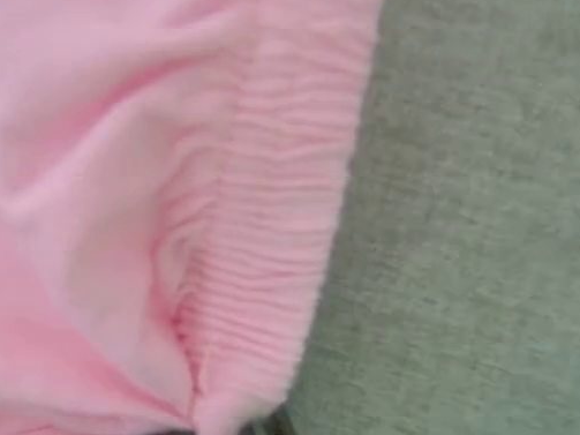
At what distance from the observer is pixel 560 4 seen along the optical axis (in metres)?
0.121

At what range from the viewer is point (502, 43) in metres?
0.119

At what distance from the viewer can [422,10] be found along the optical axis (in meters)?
0.120

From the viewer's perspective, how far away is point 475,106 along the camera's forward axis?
0.113m

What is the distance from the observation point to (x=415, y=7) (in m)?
0.120

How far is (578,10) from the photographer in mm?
121

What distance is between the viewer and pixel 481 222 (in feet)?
0.318

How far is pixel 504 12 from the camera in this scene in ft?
0.395
